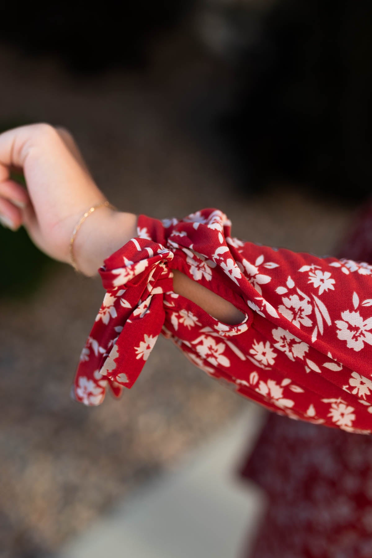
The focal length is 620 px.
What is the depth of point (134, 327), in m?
0.459
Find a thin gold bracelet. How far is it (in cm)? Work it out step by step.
Position in the image: (78, 226)
Edge pixels: (71, 263), (102, 201)
Size in the image = √((102 - 71)² + (263 - 201)²) = 69 px
Actual size ≈ 5.6 cm
Distance from the camera = focal length × actual size / size in the image = 620 × 5.6 / 69 = 50.3 cm
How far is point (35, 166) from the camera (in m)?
0.499
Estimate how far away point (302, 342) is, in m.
0.452
